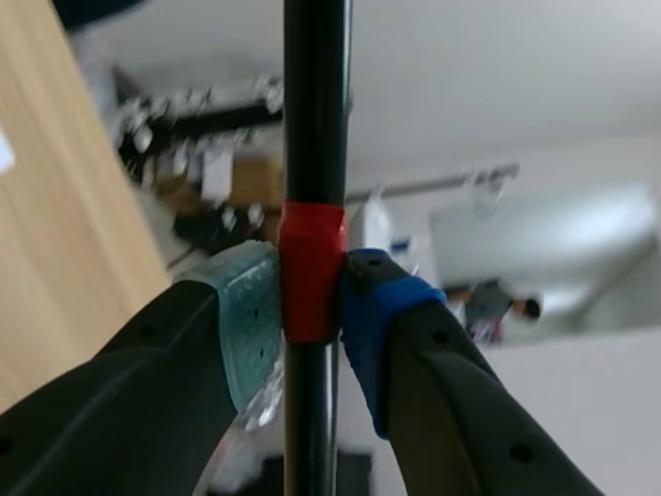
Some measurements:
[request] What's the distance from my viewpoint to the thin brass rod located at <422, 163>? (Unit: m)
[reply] No thin brass rod visible.
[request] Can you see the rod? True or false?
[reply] True.
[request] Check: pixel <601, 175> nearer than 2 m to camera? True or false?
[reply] False.
